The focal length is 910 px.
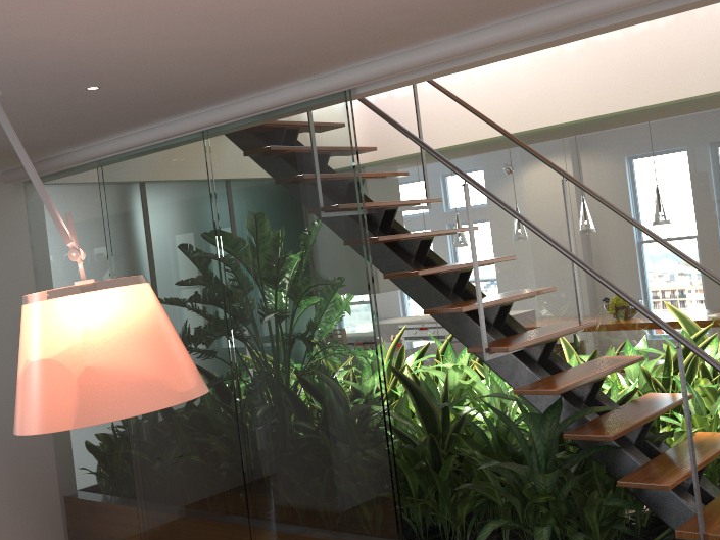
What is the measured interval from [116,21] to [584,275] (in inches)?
155

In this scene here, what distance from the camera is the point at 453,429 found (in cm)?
420

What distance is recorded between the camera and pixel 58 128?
413 centimetres

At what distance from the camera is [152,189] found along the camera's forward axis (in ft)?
15.0

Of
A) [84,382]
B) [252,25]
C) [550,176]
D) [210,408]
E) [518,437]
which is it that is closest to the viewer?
[84,382]

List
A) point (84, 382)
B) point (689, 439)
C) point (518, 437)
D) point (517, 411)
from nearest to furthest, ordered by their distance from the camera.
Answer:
point (84, 382) → point (689, 439) → point (518, 437) → point (517, 411)

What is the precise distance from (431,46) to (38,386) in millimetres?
2086

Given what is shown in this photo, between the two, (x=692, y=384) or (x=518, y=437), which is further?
(x=692, y=384)

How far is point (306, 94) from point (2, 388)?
2846mm

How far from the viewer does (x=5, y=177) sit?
5345 mm

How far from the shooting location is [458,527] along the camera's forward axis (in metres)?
3.80

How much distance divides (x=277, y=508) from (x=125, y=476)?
126 cm

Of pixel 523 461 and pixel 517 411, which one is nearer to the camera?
pixel 523 461

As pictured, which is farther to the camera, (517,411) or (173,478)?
(517,411)

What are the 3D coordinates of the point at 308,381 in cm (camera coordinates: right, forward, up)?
(-22, 395, -48)

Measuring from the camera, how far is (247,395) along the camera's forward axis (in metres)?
4.23

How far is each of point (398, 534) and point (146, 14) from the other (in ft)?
7.46

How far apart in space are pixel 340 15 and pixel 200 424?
2.44 metres

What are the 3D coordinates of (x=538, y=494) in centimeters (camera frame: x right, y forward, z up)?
(68, 344, -85)

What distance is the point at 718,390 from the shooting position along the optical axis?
4531 mm

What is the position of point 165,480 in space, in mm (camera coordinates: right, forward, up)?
(-995, 4730, -1079)

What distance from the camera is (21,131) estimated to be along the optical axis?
410 centimetres

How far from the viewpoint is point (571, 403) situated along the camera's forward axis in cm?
367
